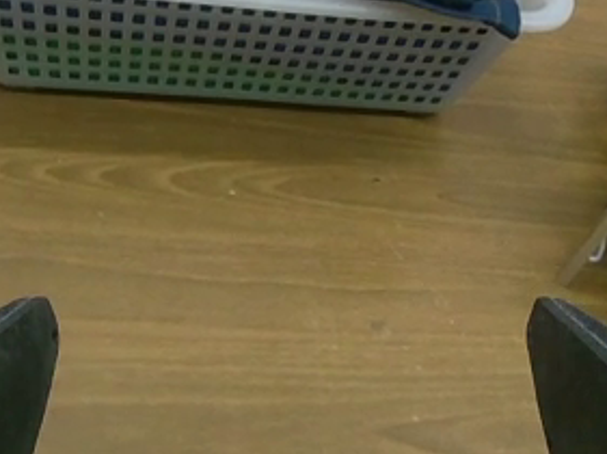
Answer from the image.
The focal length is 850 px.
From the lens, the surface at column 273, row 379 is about three hundred eighty-nine millimetres away.
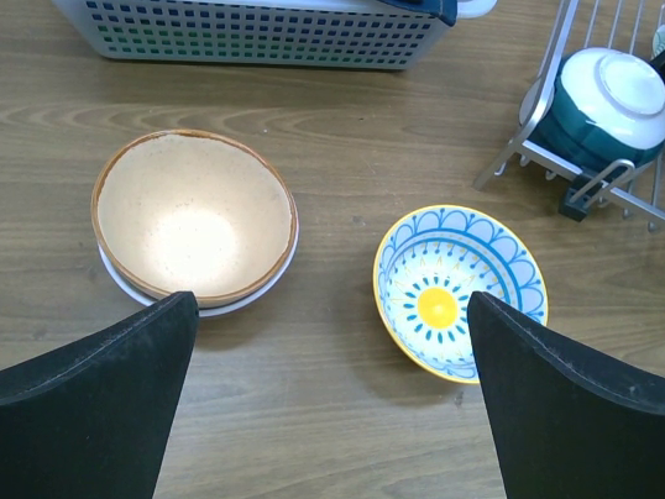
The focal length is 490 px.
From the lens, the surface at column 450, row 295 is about three hundred fifty-seven millimetres away.
